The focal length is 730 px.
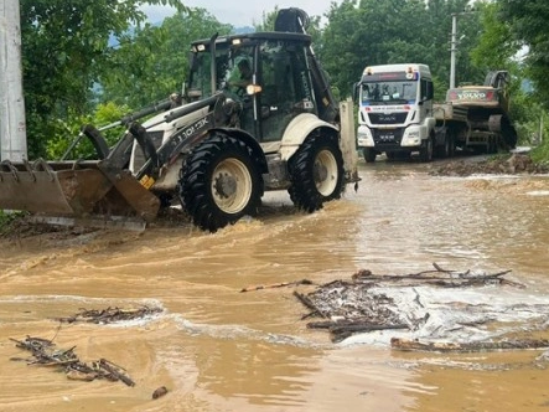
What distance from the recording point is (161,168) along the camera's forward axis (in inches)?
367

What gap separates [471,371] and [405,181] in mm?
13828

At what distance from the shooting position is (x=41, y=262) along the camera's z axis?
8.06 metres

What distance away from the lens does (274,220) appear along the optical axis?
434 inches

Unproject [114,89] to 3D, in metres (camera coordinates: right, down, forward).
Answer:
(-3.46, -2.51, 15.86)

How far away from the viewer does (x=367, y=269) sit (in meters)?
7.19

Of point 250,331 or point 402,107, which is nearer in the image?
point 250,331

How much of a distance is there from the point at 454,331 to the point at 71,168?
201 inches

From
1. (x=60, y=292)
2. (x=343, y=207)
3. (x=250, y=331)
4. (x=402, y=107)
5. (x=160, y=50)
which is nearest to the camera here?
(x=250, y=331)

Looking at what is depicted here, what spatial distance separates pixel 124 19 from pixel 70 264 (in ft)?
22.5

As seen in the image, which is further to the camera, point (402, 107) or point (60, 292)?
point (402, 107)

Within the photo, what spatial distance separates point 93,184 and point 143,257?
3.25 feet

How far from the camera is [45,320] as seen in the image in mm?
5674

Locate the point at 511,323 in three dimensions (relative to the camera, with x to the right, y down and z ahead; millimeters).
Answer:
(1734, 857, 5355)

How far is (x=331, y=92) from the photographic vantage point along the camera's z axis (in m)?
12.7

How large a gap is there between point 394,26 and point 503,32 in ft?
71.9

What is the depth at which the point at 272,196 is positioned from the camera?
14.0 meters

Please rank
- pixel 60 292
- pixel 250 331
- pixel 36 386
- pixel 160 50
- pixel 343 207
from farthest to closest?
1. pixel 160 50
2. pixel 343 207
3. pixel 60 292
4. pixel 250 331
5. pixel 36 386

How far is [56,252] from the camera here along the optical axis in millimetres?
8749

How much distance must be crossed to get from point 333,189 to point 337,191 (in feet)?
0.30

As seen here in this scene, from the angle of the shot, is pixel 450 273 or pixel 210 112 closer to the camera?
pixel 450 273

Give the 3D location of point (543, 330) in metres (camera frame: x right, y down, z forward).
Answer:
(1.90, 0.88, 5.15)

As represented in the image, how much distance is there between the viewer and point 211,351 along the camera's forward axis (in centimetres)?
491
